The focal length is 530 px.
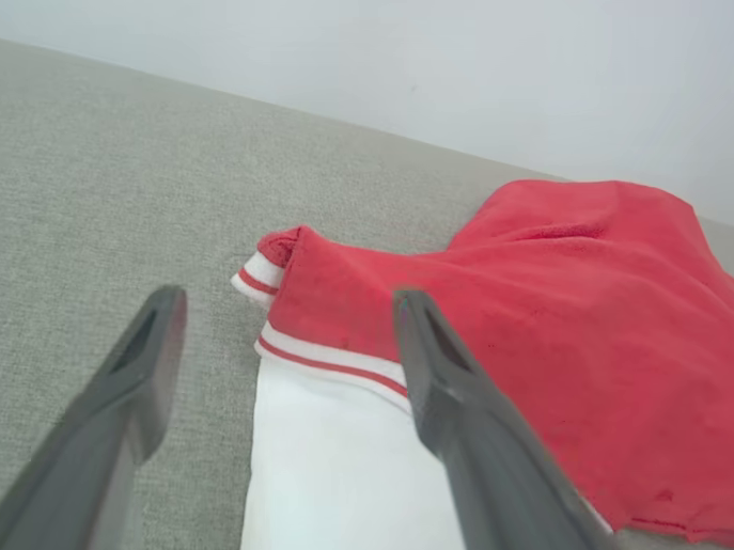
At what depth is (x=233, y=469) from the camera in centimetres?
18.7

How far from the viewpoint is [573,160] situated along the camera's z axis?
77.6 cm

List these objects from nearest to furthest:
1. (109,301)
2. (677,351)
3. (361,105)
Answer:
1. (109,301)
2. (677,351)
3. (361,105)

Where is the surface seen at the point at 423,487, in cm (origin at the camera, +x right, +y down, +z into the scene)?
(2.1, 8.1, 21.1)

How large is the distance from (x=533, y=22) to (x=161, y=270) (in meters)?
0.575

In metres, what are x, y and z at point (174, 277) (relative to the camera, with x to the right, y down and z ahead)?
(-0.088, 0.001, 0.232)

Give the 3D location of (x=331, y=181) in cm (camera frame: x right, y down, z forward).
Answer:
(-2.3, -6.2, 34.5)

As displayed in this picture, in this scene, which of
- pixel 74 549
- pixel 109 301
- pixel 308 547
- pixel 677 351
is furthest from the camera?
pixel 677 351

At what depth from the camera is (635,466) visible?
244 millimetres

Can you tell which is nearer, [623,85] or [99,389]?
[99,389]

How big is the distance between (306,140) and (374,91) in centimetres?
29.7

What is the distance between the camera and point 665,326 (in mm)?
302

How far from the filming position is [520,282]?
10.02 inches

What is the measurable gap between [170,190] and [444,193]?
7.79 inches

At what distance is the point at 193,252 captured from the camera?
24.7 cm

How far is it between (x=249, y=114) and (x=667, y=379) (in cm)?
30.5

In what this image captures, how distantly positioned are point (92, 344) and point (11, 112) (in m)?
0.189

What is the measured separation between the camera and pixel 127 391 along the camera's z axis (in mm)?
73

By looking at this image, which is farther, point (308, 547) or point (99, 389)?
point (308, 547)

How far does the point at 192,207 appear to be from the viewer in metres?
0.271

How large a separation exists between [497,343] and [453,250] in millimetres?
66

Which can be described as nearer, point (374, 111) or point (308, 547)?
point (308, 547)

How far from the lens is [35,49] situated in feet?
1.173
